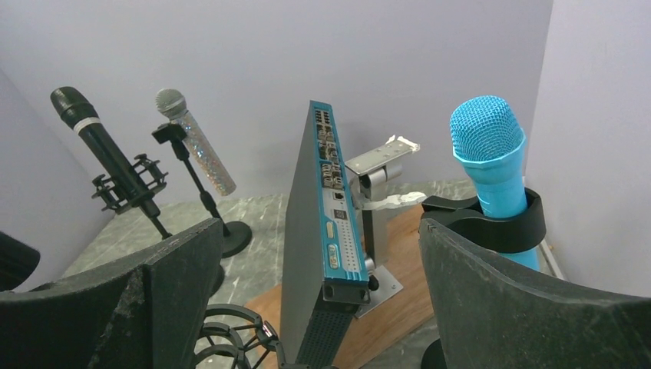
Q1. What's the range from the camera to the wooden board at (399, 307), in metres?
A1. 0.567 m.

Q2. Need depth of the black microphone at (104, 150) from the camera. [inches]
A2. 19.2 in.

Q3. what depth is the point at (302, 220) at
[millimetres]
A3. 495 mm.

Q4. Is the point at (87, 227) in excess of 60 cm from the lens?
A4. Yes.

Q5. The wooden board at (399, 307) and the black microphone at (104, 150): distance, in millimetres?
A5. 528 mm.

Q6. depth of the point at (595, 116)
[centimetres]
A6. 47.8 cm.

